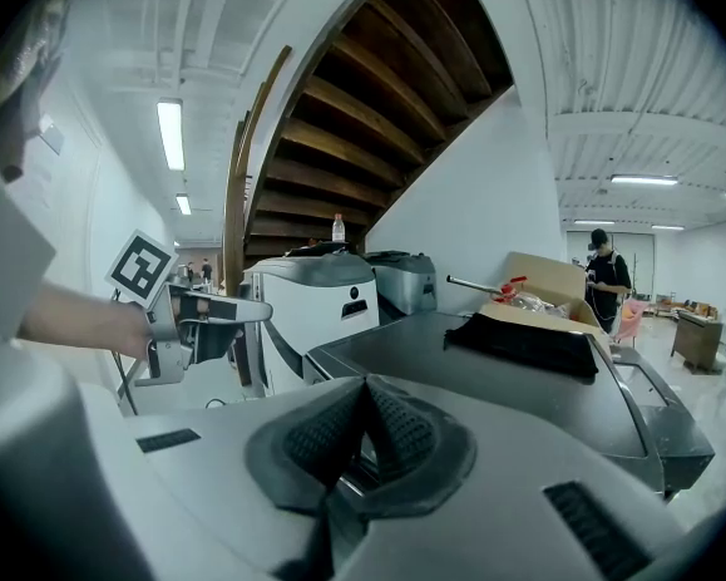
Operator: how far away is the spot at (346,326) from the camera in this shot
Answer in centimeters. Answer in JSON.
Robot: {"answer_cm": 76.3}
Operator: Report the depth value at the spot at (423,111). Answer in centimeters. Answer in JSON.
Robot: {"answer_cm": 95.1}
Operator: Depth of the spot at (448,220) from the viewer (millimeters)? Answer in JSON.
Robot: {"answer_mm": 1433}
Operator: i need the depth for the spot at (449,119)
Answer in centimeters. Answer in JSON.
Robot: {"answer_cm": 111.7}
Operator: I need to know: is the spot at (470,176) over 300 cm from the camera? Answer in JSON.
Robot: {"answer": false}
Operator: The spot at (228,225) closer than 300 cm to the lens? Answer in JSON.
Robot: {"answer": true}
